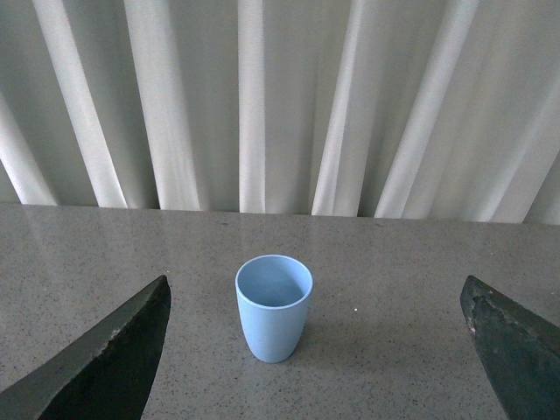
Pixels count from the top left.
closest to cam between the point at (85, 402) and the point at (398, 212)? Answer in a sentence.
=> The point at (85, 402) is nearer.
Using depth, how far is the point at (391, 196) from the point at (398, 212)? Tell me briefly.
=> Roughly 4.1 centimeters in a straight line.
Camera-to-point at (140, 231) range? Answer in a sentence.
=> The point at (140, 231) sits about 60.4 centimeters away.
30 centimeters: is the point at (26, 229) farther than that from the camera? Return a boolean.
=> True
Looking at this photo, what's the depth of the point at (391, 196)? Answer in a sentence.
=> I'd estimate 63.0 centimeters.
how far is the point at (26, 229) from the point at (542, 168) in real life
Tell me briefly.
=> About 89.9 centimeters.
